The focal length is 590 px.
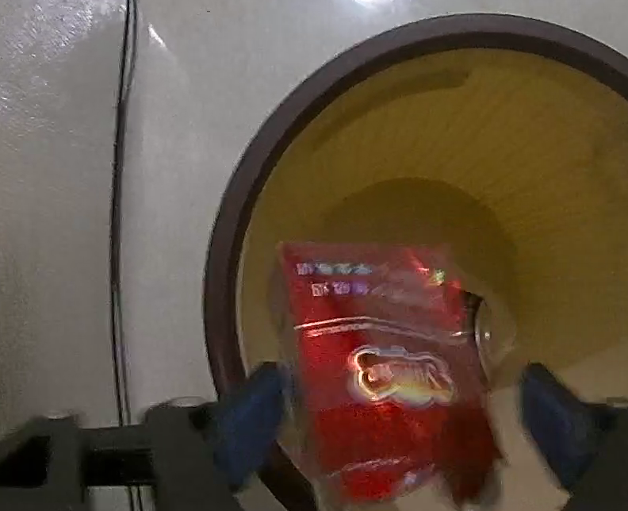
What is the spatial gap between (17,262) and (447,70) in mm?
236

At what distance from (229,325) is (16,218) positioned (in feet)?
0.467

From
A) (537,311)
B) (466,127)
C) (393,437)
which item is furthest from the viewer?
(537,311)

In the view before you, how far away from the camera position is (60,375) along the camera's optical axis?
1.131 ft

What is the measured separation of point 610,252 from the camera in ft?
1.085

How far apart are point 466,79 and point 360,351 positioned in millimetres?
185

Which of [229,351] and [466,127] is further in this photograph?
[466,127]

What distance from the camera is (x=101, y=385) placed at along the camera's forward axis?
42.6 centimetres

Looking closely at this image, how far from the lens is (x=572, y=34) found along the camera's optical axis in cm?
23.2

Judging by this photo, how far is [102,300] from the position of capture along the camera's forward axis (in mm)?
443

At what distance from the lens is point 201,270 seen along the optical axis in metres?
0.488

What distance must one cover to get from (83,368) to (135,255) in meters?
0.128

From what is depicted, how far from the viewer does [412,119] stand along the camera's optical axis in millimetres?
324

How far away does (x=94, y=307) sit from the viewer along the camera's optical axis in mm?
420

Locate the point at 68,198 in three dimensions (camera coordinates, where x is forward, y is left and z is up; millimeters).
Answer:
(363, 161, 35)

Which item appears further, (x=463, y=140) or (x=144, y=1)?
(x=144, y=1)

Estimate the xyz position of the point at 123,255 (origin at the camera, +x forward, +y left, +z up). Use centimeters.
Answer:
(49.0, 16.4, -0.1)

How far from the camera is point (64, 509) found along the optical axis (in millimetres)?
68

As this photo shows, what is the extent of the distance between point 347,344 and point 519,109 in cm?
21.5

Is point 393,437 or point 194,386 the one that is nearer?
point 393,437

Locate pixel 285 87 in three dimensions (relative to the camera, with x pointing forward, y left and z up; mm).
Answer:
(494, 26, 143)

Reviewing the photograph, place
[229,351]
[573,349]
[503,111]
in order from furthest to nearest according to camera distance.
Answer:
[573,349] → [503,111] → [229,351]

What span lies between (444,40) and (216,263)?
0.131 meters
